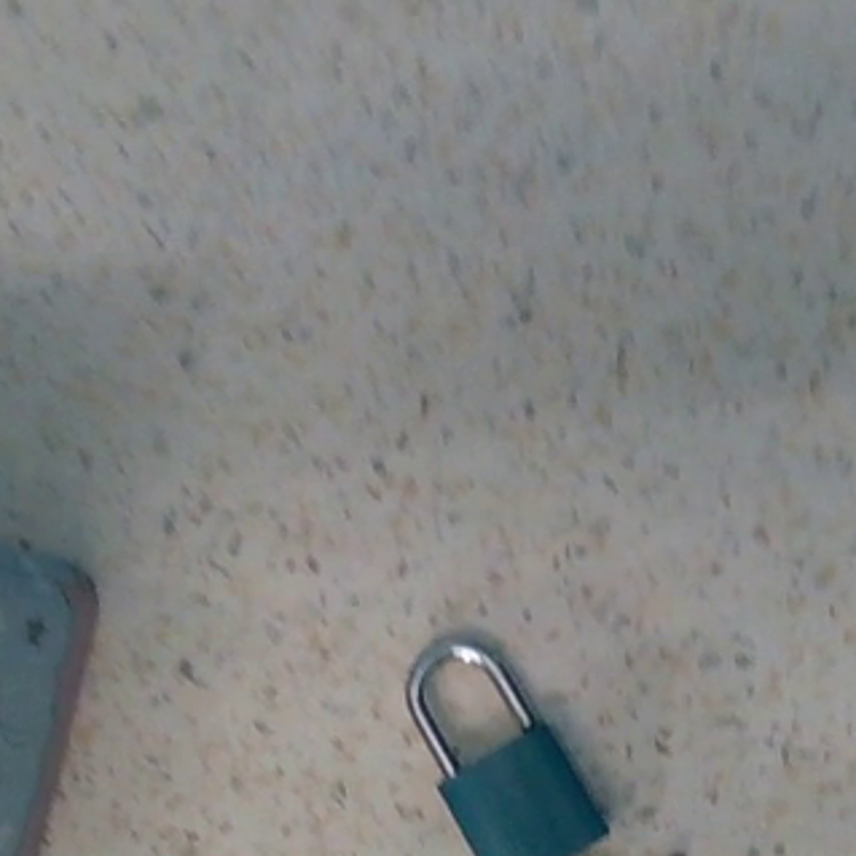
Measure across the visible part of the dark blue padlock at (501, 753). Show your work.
Real size ~ 2.3 cm
Opposite edges: (441, 789), (547, 726)
Size in pixels = sqrt((547 - 441)**2 + (789 - 726)**2) = 123 px
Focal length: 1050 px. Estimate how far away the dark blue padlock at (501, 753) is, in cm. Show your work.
Distance = focal length * real size / size in pixels = 1050 * 2.3 / 123 = 19.6 cm
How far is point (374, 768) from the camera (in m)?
0.212
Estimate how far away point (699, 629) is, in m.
0.202
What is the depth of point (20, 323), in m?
0.240
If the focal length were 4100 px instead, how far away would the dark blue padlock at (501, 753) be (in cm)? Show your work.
Distance = focal length * real size / size in pixels = 4100 * 2.3 / 123 = 76.7 cm
